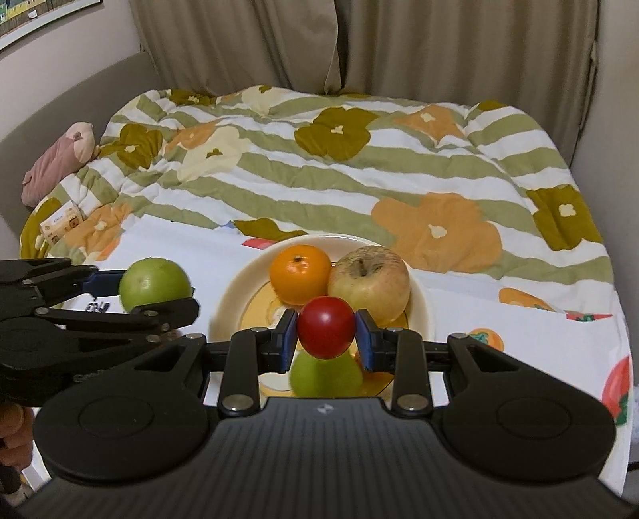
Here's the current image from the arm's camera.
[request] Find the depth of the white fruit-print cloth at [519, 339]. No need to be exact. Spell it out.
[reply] twenty-four centimetres
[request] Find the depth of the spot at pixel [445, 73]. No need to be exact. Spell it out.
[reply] ninety-six centimetres
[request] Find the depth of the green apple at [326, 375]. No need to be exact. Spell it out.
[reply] twenty centimetres
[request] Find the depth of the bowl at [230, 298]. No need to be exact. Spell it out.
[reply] twenty-eight centimetres
